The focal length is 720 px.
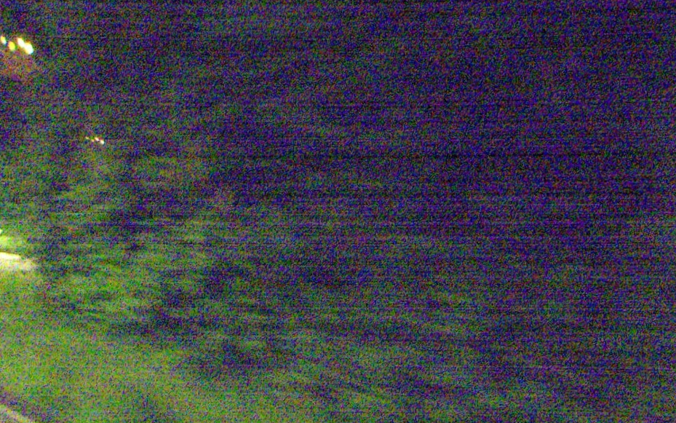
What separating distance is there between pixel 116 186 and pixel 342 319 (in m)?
5.92

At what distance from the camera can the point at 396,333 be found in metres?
8.34

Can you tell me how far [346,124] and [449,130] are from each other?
239cm

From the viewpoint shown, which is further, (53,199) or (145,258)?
(53,199)

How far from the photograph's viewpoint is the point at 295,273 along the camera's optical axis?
9.12 metres

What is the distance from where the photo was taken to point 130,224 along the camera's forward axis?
12848 millimetres

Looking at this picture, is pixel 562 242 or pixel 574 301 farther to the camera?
pixel 562 242

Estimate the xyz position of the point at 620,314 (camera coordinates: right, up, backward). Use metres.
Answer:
(3.08, -1.10, -8.09)

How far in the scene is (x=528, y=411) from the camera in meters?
6.87

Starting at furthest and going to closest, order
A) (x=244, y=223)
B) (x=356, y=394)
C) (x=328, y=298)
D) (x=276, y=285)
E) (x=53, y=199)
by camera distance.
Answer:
1. (x=53, y=199)
2. (x=244, y=223)
3. (x=276, y=285)
4. (x=328, y=298)
5. (x=356, y=394)

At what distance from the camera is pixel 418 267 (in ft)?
28.4

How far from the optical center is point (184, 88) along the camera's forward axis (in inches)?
445

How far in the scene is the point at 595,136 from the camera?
8.90 metres

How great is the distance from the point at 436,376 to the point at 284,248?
2728 mm

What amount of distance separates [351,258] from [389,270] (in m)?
1.18

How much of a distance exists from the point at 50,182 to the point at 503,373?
11.8m

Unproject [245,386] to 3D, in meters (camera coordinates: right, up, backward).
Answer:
(-1.20, -2.18, -9.14)

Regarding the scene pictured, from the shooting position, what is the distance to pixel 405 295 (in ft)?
29.0

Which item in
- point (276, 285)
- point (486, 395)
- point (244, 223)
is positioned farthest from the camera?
point (244, 223)

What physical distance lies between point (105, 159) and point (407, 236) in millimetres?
5479

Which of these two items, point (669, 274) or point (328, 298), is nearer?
point (669, 274)

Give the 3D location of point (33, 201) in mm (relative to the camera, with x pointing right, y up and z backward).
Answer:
(-6559, 218, -15042)

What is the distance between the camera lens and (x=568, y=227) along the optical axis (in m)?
9.40
